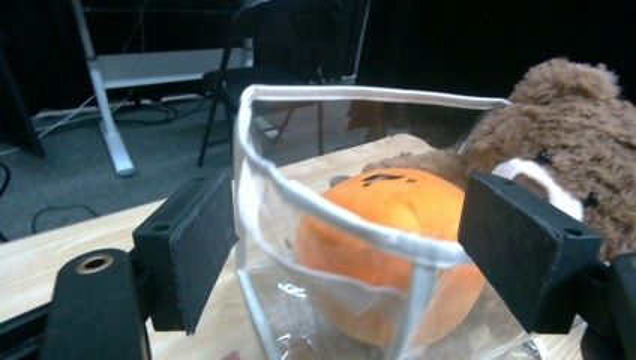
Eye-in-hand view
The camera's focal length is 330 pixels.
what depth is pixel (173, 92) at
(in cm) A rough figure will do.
Estimated at 199 cm.
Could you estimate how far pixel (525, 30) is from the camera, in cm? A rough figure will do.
101 cm from the camera.
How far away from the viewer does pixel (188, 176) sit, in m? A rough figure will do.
It's about 1.45 m away.
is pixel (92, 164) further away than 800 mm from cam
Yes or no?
Yes.
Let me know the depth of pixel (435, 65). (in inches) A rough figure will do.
51 in or so.
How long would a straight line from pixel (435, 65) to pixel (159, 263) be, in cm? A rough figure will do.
Straight line: 142 cm.
